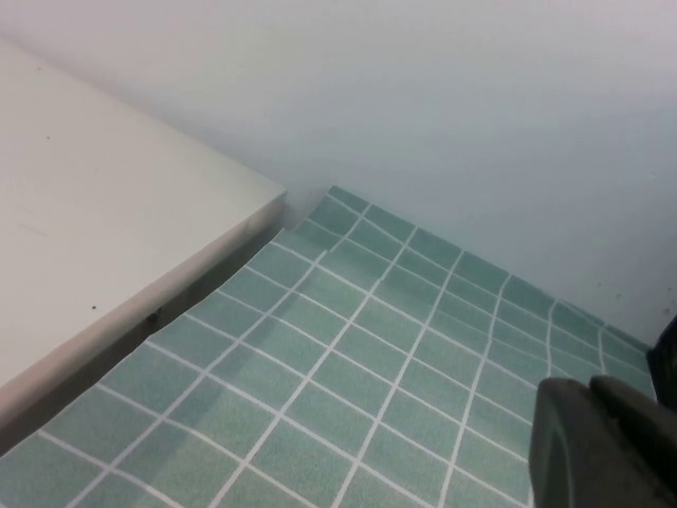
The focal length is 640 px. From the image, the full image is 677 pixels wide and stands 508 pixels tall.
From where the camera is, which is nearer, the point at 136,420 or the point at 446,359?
the point at 136,420

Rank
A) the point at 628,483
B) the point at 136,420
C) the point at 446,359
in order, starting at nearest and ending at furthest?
the point at 628,483, the point at 136,420, the point at 446,359

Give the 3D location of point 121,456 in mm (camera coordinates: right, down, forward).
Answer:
(-91, 83, 271)

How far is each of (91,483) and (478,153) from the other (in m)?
0.359

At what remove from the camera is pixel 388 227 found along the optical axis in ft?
1.748

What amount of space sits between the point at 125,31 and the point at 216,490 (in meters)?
0.412

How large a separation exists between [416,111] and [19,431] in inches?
13.58

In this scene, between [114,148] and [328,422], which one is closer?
[328,422]

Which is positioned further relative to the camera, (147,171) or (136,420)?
(147,171)

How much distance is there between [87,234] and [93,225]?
0.011 m

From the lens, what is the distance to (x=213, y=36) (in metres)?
0.520

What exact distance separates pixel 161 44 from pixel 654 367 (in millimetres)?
472

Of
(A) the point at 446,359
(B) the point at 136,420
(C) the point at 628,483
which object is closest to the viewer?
(C) the point at 628,483

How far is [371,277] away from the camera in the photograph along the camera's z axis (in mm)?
468

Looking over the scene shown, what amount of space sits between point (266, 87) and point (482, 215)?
204mm

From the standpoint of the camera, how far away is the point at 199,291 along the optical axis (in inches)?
16.60

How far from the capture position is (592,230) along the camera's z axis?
50.0 centimetres

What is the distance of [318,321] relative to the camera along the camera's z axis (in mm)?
400

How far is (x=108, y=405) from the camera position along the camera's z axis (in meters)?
0.291

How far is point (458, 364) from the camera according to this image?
0.417 meters

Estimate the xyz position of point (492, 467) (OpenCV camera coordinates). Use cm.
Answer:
(8.2, 11.2, 34.8)

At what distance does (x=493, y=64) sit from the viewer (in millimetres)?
465

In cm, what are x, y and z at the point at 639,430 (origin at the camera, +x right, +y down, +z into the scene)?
(4.3, 2.4, 9.3)
